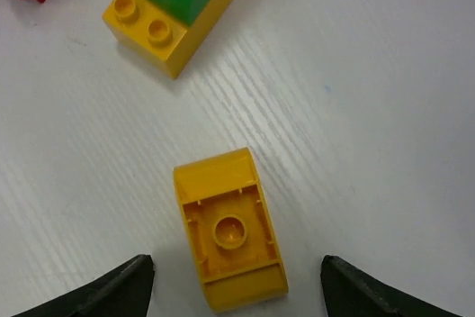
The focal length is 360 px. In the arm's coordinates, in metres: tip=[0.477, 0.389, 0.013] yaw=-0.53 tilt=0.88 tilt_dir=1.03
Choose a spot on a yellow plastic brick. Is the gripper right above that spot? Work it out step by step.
Yellow plastic brick: pixel (219, 192)
Spot straight below the gripper: (235, 262)
Offset right in the image: about -0.006 m
Offset up in the image: about 0.028 m
Image right, in the arm's axes = (cos(yaw), sin(yaw)) = (cos(-0.53), sin(-0.53)) = (0.863, -0.506)
Image up, in the arm's axes = (-sin(yaw), cos(yaw)) = (0.506, 0.863)
Move = offset right * image right + offset up * image up = -0.006 * (0.863, -0.506) + 0.028 * (0.506, 0.863) = (0.009, 0.027) m
New position = tip + move = (0.477, 0.389) + (0.009, 0.027) = (0.486, 0.416) m
Length of the move = sqrt(0.009^2 + 0.027^2) = 0.028 m
Lined up (within 0.02 m)? 0.028 >= 0.02, so no
